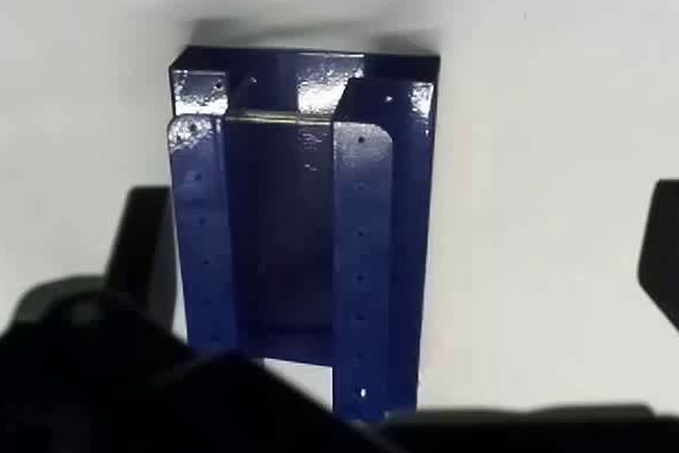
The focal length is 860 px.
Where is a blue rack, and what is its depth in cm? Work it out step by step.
Pixel: (292, 236)
Opposite edges: (293, 362), (305, 48)
Span in the image = √((305 − 293)² + (362 − 48)²) = 314 px
Real span ≈ 16.1 cm
Depth = focal length × real span ÷ span in the image = 860 × 16.1 ÷ 314 = 44.1 cm
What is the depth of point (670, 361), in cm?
45.4
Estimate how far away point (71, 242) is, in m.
0.50
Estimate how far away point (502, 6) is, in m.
0.39
